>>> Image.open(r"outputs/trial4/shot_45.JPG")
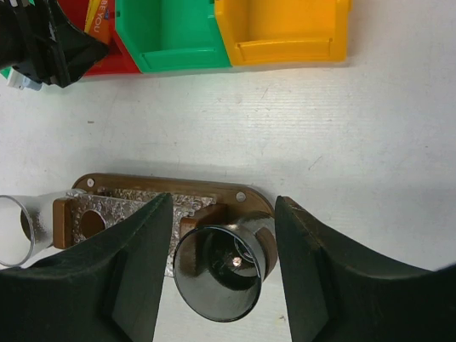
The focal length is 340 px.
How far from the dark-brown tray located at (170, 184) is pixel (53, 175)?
233 mm.
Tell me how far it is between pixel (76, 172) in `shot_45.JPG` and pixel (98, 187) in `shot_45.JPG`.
74 mm.
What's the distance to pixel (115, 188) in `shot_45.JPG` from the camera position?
440 mm.
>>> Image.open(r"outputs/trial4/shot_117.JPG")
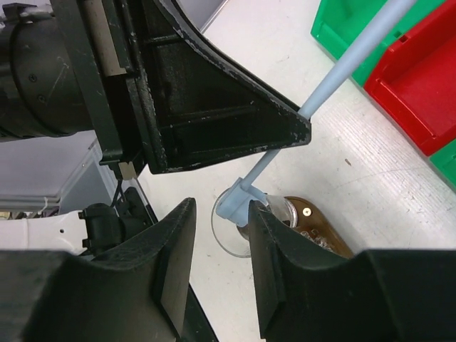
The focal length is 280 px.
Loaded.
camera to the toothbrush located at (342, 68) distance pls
133 mm.
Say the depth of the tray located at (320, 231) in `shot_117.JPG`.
377 mm.
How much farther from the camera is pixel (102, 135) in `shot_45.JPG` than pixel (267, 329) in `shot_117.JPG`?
401 mm.
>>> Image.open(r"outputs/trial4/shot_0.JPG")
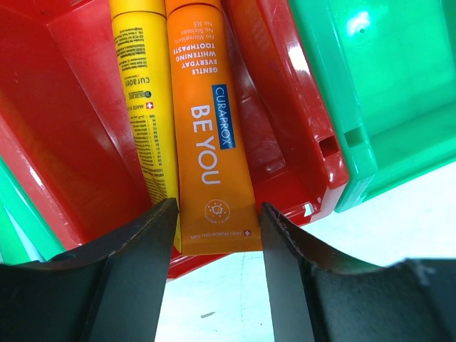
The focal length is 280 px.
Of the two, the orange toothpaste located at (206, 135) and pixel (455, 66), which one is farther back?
Pixel (455, 66).
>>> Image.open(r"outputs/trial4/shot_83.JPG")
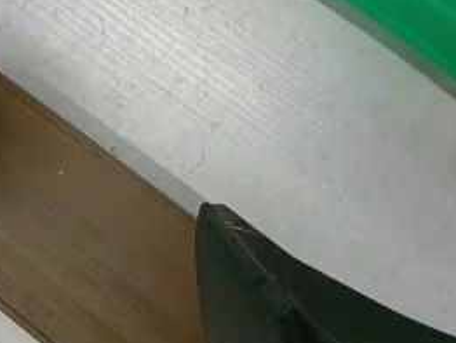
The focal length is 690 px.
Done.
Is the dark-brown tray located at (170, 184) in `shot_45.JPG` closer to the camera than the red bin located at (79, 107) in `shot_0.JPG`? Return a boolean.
False
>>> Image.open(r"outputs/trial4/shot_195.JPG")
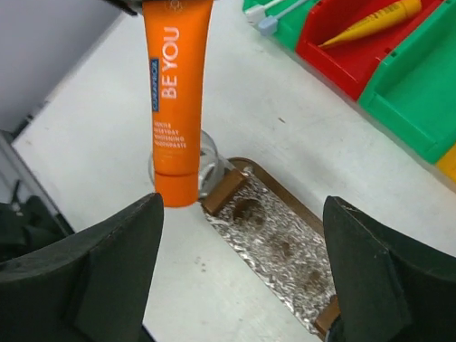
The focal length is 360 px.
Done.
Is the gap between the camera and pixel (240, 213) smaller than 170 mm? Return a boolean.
False
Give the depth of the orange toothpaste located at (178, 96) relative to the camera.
212 mm.
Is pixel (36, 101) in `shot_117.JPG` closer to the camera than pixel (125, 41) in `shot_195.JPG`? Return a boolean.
True
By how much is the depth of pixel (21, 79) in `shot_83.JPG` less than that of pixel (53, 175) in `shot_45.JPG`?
157 mm.
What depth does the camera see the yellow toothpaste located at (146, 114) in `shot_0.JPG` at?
144 mm.
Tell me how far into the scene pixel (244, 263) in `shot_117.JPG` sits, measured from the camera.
461 mm.
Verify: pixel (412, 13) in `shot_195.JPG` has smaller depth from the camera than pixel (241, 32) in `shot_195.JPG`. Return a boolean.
True
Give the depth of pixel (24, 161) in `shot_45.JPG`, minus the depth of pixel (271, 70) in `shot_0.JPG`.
428 mm.
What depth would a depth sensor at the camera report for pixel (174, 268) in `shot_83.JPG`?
350 mm.
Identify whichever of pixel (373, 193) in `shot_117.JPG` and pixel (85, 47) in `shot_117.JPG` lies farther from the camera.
Pixel (373, 193) in `shot_117.JPG`.
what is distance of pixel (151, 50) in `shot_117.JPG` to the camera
127 mm.
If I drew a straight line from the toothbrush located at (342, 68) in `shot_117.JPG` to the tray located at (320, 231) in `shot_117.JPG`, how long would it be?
286 mm.
